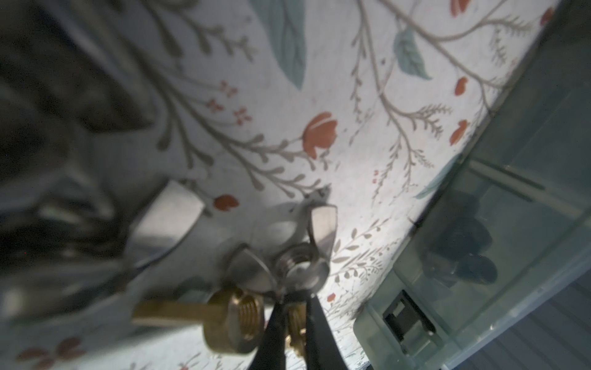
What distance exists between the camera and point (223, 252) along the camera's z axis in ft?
0.207

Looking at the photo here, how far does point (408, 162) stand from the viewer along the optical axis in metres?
0.087

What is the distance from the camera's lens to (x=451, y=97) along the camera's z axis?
7.8 cm

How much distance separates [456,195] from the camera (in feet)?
0.355

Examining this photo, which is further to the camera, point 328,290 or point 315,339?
point 328,290

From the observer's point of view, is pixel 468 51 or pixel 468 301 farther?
pixel 468 301

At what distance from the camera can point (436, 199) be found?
120 millimetres

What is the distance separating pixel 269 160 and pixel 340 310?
0.131 metres

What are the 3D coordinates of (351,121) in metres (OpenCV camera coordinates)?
(0.017, -0.017, 0.061)

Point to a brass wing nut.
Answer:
[236, 317]

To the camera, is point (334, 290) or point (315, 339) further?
point (334, 290)

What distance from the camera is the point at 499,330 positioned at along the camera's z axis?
9.8 cm

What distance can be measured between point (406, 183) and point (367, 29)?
0.066 m

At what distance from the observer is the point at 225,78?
4.0 centimetres

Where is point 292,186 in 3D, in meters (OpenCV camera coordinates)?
(-0.001, 0.000, 0.063)

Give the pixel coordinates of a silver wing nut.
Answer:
(300, 266)

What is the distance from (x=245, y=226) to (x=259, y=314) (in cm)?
3.1

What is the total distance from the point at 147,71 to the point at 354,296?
15.5 cm

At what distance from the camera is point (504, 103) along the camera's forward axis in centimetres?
9.4
